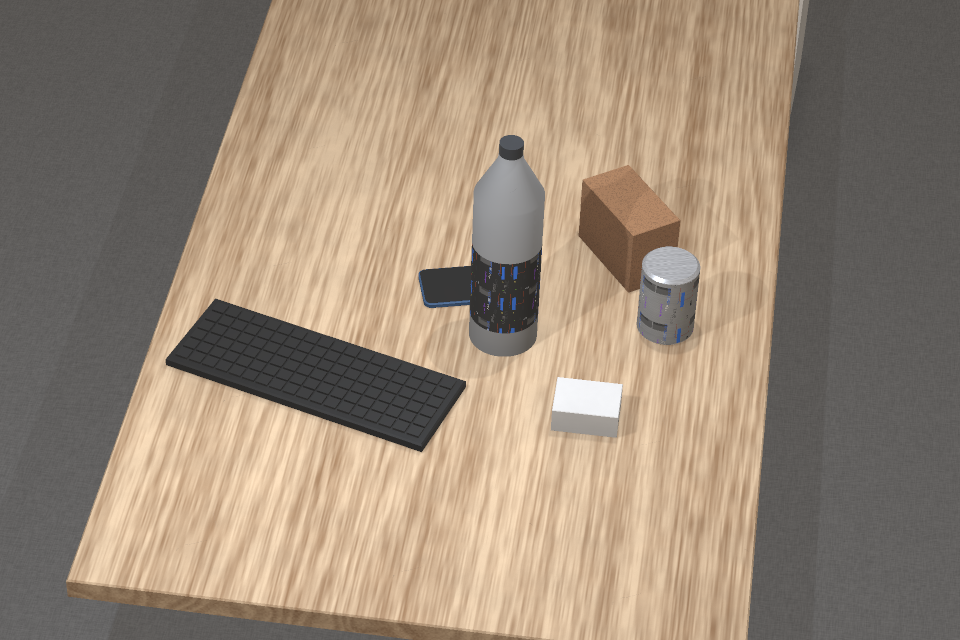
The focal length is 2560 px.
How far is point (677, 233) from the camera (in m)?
3.346
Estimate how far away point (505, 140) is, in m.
3.101
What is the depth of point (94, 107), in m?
4.641
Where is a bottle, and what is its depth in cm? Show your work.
Location: (506, 254)
Endpoints: (472, 244), (541, 247)
Span in pixels = sqrt((541 - 472)**2 + (247 - 244)**2) = 69 px
Actual span ~ 8.5 cm
Distance = focal length * actual span / span in pixels = 2560 * 8.5 / 69 = 315.4 cm
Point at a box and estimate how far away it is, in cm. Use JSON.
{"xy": [624, 223], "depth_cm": 332.4}
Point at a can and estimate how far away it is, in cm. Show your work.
Location: (668, 295)
Endpoints: (663, 344), (673, 247)
Span in pixels = sqrt((673 - 663)**2 + (344 - 247)**2) = 98 px
Actual span ~ 12.7 cm
Distance = focal length * actual span / span in pixels = 2560 * 12.7 / 98 = 331.8 cm
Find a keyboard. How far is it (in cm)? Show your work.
Location: (317, 374)
Endpoints: (188, 331), (444, 417)
Span in pixels = sqrt((444 - 188)**2 + (417 - 331)**2) = 270 px
Actual span ~ 35.7 cm
Distance = focal length * actual span / span in pixels = 2560 * 35.7 / 270 = 338.5 cm
